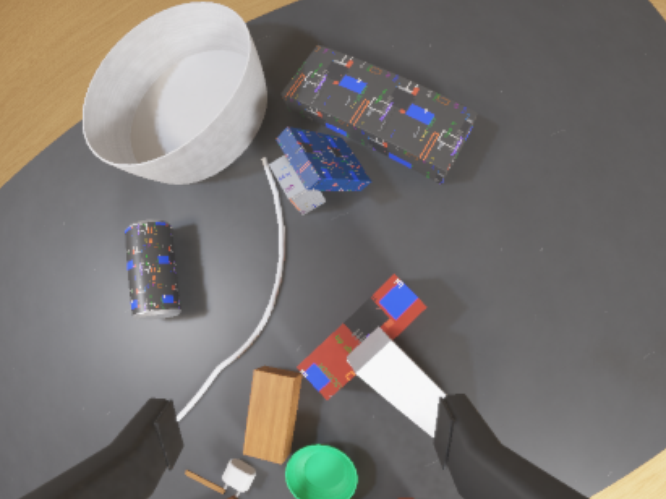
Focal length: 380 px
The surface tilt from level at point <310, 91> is 0°.
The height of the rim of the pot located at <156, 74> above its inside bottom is 10.5 centimeters.
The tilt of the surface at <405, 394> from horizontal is 33°.
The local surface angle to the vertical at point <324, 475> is 90°.
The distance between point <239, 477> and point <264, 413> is 10.2 centimeters.
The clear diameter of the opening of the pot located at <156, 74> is 25.6 centimeters.
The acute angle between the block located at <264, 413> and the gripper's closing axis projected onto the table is 79°.
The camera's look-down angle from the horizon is 77°.
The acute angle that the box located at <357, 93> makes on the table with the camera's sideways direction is 31°.
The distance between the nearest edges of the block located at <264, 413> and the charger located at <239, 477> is 3.0 centimeters.
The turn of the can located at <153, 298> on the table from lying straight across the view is 79°.
